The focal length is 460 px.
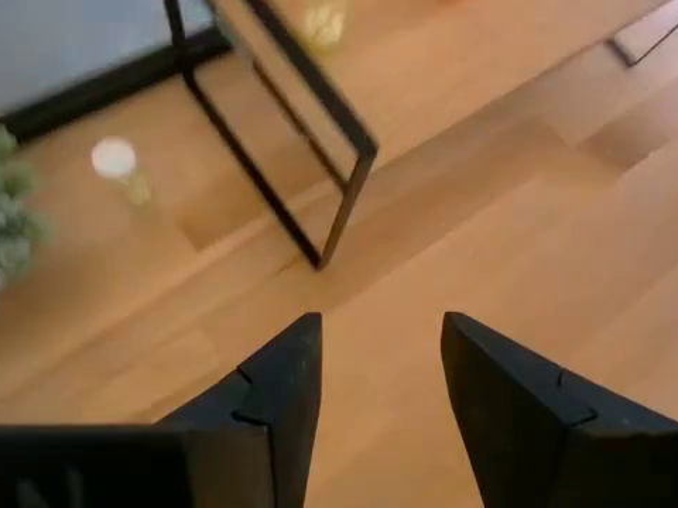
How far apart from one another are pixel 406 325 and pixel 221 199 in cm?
17.7

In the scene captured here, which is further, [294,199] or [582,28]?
[294,199]

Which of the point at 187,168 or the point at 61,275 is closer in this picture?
the point at 61,275

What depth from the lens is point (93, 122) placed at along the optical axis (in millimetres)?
368

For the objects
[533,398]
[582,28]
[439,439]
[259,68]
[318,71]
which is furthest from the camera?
[439,439]

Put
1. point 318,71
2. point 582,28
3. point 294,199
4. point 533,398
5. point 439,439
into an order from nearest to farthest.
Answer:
1. point 533,398
2. point 318,71
3. point 582,28
4. point 439,439
5. point 294,199

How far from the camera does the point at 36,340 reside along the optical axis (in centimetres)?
30.4

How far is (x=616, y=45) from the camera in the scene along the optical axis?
19.75 inches

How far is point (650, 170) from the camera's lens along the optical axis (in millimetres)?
457

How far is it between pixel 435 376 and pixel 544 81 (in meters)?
0.32

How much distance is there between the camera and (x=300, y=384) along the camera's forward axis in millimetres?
76

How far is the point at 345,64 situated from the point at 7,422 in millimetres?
302

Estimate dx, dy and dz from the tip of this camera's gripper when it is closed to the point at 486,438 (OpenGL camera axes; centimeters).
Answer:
(1.6, -1.1, 3.2)

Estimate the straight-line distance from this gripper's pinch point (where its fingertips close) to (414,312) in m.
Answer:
0.26

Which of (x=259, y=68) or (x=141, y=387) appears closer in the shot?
(x=259, y=68)

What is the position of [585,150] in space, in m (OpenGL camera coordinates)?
(0.242, 0.102, -0.448)

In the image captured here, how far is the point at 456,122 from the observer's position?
25.0 centimetres

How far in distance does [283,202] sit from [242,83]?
0.389 feet

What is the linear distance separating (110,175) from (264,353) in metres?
0.27

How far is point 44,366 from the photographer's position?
0.30 meters

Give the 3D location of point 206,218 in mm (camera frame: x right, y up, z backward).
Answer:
(-103, 28, -357)

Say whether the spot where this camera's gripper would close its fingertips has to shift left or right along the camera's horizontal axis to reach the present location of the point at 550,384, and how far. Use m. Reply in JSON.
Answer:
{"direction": "right", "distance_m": 0.023}

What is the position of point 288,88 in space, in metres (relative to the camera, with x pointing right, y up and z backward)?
(-0.024, 0.079, -0.217)

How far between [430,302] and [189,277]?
0.19m

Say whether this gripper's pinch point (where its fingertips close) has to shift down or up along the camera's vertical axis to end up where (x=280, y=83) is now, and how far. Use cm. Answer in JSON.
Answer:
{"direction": "up", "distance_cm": 10.1}

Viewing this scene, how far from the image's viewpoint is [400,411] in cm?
33.7

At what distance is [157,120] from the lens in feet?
1.24
